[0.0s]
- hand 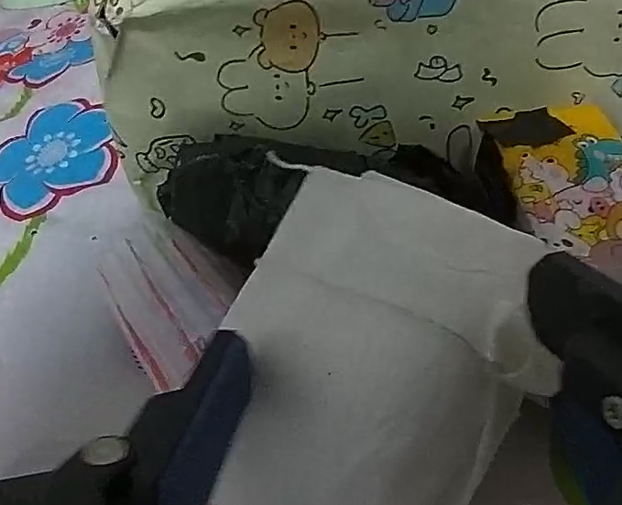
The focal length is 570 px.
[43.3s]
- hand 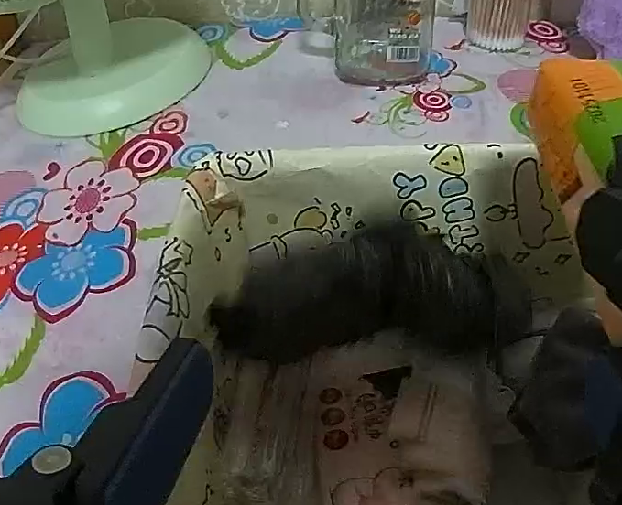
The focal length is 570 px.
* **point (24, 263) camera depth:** 0.299 metres
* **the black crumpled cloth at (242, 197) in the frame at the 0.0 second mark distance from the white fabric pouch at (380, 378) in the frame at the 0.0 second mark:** 0.083 metres
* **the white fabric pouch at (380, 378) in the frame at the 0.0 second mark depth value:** 0.110 metres
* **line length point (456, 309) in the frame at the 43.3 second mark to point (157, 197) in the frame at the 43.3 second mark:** 0.216 metres
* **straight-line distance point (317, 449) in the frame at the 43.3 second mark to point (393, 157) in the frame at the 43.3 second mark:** 0.102 metres
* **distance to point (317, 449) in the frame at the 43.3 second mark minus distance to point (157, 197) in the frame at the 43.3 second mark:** -0.151 metres
